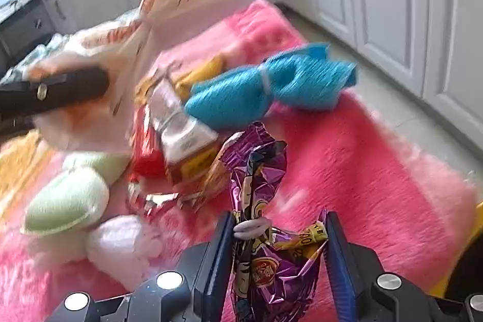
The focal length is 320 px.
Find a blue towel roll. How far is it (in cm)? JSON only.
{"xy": [266, 89], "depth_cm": 28.3}
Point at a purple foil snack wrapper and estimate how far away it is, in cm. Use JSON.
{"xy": [275, 294], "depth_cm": 10.4}
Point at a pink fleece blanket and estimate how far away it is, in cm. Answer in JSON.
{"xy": [364, 156], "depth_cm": 24.2}
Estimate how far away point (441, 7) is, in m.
0.680
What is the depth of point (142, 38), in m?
0.165
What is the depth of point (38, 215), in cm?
19.7
